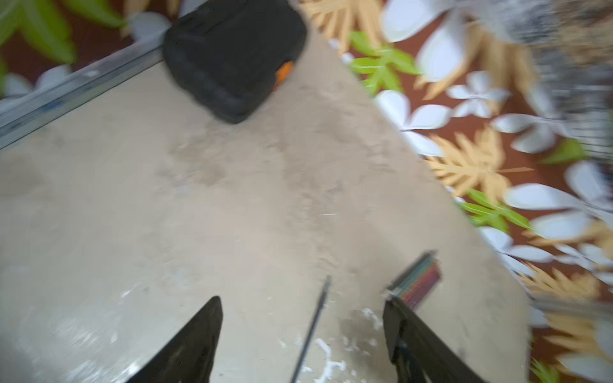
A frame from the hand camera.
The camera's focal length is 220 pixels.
lens-to-orange latch near (283, 73) distance ... 37.5 cm
lens-to-pen near (312, 327) distance ... 35.3 cm
the pen near (312, 327) lateral side vs the fingertips ... right
sideways alignment to the orange latch near (283, 73) ... left: 3.6 cm
wrist image vertical delta from the tool axis to the orange latch near (283, 73) ... up: 8.8 cm
hand-cam up/down offset from the gripper's centerline to the pen near (312, 327) ... down: 26.1 cm
